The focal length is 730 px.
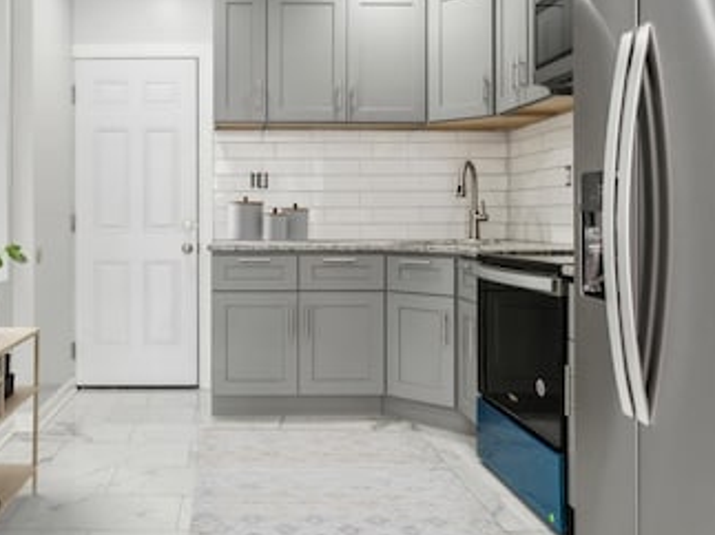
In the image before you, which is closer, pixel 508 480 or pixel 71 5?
pixel 508 480

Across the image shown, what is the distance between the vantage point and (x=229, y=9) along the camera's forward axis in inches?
160

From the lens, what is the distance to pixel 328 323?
4.05 m

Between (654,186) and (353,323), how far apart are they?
2.51 m

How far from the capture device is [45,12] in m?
3.63

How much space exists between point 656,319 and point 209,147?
328 centimetres

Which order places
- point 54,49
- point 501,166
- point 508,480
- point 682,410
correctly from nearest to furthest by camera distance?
point 682,410 → point 508,480 → point 54,49 → point 501,166

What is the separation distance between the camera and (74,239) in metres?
4.33

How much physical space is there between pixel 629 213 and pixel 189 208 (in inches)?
126

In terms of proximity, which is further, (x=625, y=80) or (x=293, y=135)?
(x=293, y=135)

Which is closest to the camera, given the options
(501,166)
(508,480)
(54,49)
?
(508,480)

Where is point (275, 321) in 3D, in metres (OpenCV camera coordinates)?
(-0.47, 0.29, 4.01)

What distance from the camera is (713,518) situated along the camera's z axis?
1.62 metres

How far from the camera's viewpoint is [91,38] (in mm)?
4282

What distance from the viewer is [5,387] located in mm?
2505

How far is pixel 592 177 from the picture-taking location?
2.03 meters

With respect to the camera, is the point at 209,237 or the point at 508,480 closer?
the point at 508,480

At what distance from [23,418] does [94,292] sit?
1073 mm

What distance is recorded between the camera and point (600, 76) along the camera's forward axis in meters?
1.96

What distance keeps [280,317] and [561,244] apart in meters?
1.49

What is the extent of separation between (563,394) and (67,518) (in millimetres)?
1829

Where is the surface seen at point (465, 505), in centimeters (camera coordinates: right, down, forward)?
(39, 90, 297)

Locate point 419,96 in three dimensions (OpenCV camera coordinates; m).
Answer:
(0.34, -1.01, 4.31)
